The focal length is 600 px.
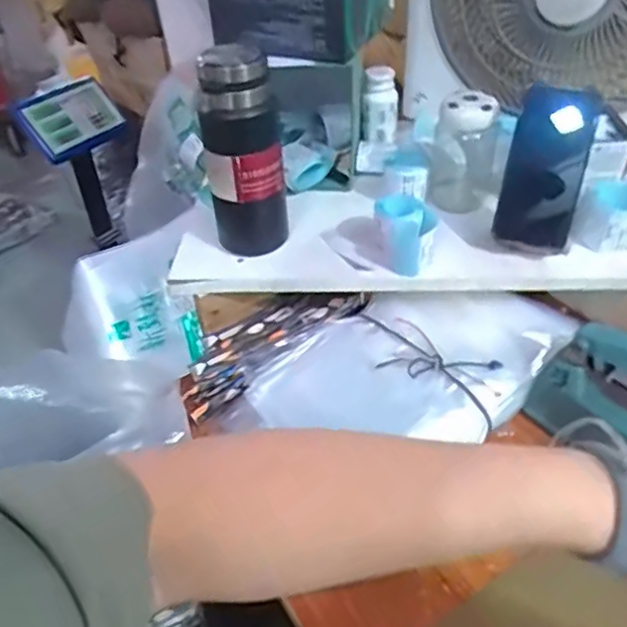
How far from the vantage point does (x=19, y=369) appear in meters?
0.617

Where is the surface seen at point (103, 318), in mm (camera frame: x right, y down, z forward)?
(-428, 11, 1232)

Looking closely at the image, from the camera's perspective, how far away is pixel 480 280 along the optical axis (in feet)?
2.159

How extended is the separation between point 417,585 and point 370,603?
0.044m

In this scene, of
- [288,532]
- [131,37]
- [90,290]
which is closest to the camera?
[288,532]

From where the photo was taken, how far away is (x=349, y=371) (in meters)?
0.623

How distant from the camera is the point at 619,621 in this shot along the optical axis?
51.9cm

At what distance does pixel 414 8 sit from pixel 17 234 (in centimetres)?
143.5

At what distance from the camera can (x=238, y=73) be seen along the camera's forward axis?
0.574 meters

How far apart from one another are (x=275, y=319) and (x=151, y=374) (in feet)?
0.513

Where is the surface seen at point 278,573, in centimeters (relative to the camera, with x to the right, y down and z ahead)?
(-1.5, 10.9, 25.3)

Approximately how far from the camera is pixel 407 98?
0.850m

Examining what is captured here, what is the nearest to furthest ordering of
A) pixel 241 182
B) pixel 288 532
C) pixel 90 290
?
pixel 288 532
pixel 241 182
pixel 90 290

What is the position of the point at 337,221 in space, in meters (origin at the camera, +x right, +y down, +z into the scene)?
(0.029, -0.111, 0.730)

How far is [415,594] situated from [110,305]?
884 millimetres

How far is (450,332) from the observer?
2.273ft

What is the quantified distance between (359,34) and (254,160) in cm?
21.4

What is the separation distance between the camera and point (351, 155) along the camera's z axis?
0.784 metres

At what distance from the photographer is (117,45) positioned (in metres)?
1.361

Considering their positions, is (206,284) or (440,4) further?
(440,4)

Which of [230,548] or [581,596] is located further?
[581,596]

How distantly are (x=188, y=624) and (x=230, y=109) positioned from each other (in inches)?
22.10

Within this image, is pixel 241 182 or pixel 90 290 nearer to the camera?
pixel 241 182
